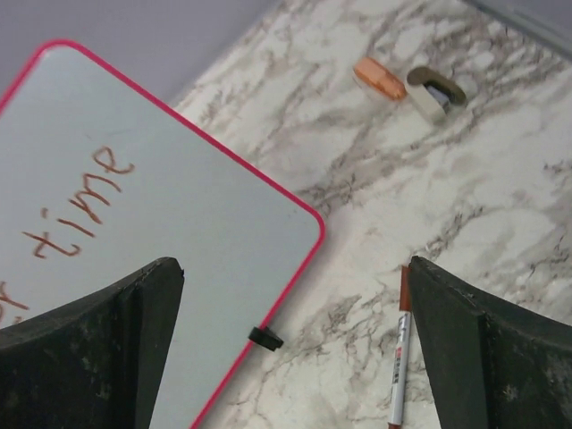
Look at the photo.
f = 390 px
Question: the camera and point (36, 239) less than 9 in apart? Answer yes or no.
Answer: no

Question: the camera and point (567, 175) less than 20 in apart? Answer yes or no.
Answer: yes

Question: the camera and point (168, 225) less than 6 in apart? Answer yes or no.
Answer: no

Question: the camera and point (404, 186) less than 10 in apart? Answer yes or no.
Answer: no

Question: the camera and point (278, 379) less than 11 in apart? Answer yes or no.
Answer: no

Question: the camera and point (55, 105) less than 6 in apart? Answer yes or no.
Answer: no

